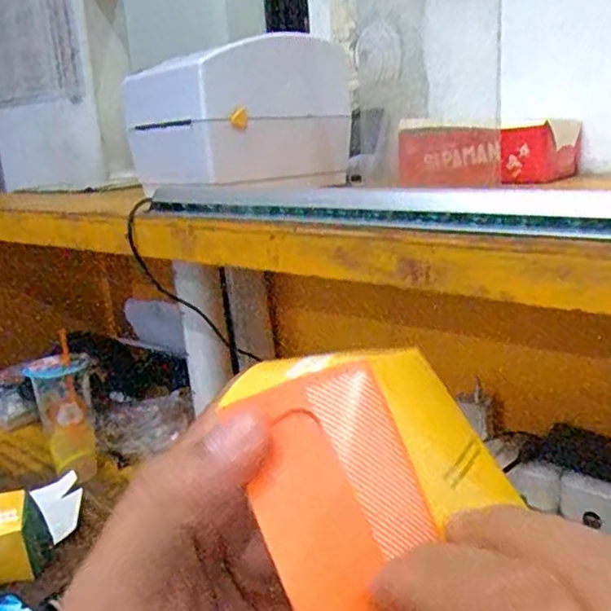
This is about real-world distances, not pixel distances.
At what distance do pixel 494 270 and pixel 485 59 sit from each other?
0.488 metres

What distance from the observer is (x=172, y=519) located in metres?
0.156

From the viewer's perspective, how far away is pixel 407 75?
836 millimetres

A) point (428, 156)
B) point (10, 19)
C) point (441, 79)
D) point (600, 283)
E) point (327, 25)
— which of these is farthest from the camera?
point (10, 19)

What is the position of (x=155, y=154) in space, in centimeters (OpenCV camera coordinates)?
(-17.3, -17.4, 71.3)

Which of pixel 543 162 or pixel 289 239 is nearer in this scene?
pixel 289 239

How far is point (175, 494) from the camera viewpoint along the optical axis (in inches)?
6.14

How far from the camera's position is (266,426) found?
0.171 meters

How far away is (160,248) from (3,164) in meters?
1.130

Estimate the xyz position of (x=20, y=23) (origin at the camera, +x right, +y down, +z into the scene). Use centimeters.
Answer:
(-64.5, -63.9, 140.3)

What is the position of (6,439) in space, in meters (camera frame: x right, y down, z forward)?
(-0.473, 0.212, 0.978)

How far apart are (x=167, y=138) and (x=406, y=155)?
0.917 feet

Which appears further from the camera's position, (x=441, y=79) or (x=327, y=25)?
(x=327, y=25)

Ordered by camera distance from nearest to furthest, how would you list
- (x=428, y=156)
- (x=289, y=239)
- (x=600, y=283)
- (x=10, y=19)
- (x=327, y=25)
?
(x=600, y=283)
(x=289, y=239)
(x=428, y=156)
(x=327, y=25)
(x=10, y=19)

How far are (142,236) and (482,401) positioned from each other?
0.483 meters

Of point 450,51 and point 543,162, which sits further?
point 450,51

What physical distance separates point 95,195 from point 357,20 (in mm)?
468

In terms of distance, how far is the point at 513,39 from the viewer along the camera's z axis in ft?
2.331

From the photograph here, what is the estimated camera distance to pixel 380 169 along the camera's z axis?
826 millimetres

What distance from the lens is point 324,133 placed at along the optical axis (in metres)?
0.719

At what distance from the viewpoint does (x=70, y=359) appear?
87.4 cm

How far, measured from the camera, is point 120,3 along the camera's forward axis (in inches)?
48.51

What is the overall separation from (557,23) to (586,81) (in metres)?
0.076
